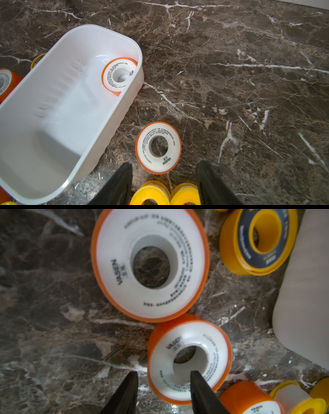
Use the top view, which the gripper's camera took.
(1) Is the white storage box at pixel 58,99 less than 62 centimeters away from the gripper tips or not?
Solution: Yes
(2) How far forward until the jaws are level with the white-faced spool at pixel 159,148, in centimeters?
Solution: 8.4 centimeters
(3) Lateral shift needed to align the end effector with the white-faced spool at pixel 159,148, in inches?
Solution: Left by 0.4 inches
